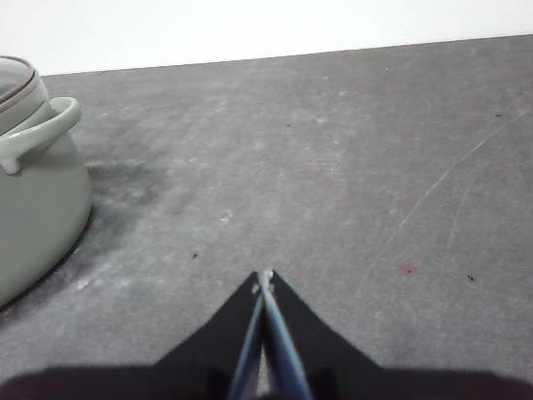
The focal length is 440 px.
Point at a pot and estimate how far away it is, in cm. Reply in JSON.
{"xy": [4, 218], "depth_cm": 28.7}
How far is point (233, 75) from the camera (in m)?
0.714
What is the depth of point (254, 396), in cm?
10.8
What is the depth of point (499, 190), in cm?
35.0
